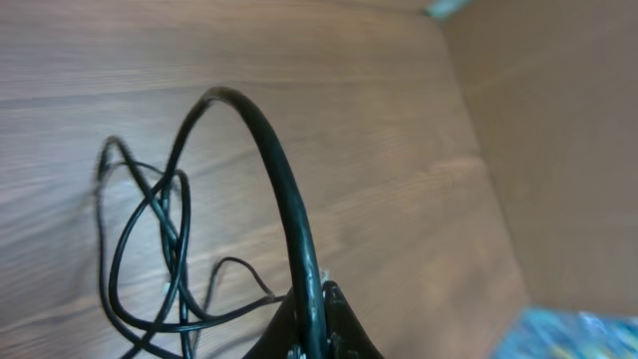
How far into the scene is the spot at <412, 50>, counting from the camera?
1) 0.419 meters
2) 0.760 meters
2) 0.760 meters
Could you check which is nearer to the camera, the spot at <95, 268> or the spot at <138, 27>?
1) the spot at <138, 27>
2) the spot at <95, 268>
2) the spot at <95, 268>
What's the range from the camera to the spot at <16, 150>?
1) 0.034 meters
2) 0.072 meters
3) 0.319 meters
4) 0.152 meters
3) 0.319 meters
